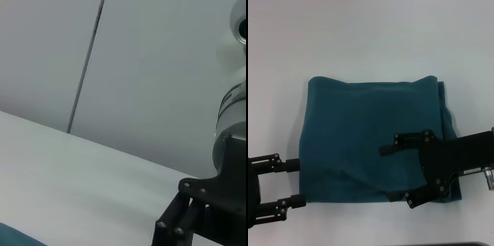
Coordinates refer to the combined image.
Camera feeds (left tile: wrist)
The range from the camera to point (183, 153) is 91.5 cm.
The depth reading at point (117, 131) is 93.3 cm.
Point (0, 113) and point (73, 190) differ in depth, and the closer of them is point (73, 190).
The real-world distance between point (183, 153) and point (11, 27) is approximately 34.2 cm.
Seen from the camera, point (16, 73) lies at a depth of 95.6 cm.
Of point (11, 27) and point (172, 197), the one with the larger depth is point (11, 27).
